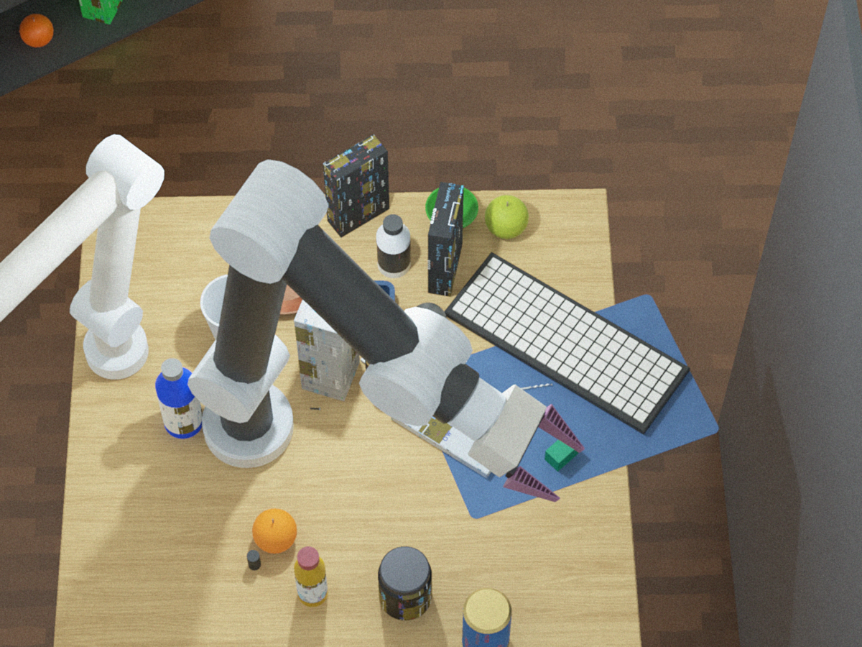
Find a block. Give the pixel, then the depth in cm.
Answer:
[559, 455], 303.4 cm

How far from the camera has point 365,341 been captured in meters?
2.549

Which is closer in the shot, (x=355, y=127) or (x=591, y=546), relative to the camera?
(x=591, y=546)

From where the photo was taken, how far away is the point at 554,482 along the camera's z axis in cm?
304.5

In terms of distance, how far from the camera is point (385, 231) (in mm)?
3128

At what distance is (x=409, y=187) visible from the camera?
4.316 metres

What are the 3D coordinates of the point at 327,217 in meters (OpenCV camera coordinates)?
(-0.161, -0.165, 3.253)

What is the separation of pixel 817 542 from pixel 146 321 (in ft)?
3.472

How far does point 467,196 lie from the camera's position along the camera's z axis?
3271mm

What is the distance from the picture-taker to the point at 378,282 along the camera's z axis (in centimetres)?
316.2

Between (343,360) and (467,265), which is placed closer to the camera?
(343,360)

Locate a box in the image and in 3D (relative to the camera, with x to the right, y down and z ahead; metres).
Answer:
[445,239], at (0.021, -0.124, 3.057)

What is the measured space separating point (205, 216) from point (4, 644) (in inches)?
40.45

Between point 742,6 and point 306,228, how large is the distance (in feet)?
7.499

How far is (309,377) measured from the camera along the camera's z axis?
121.16 inches

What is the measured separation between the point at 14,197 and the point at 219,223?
193.1cm

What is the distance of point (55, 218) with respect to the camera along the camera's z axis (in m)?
2.788

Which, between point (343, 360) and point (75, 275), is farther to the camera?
point (75, 275)

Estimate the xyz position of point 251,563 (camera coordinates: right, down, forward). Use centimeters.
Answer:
(-25.3, 33.9, 295.4)
